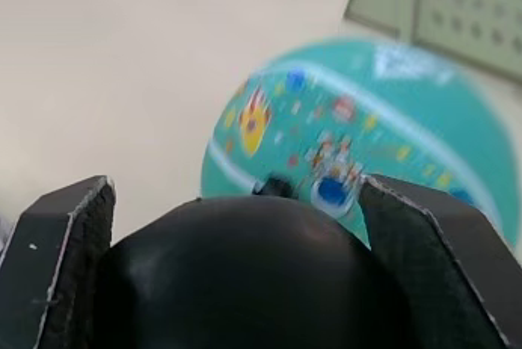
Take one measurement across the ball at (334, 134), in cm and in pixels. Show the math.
Physical span ≈ 15.1 cm
Edges: (222, 114), (516, 167)
Span in pixels = √((516 - 222)² + (167 - 114)²) = 299 px
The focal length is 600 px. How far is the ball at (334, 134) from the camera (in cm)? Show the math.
Distance = focal length · physical span / span in pixels = 600 · 15.1 / 299 = 30.3 cm
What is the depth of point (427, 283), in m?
0.072
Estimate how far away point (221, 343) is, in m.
0.070
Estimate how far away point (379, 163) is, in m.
0.273
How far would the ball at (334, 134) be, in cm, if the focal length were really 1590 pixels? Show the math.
Distance = focal length · physical span / span in pixels = 1590 · 15.1 / 299 = 80.3 cm
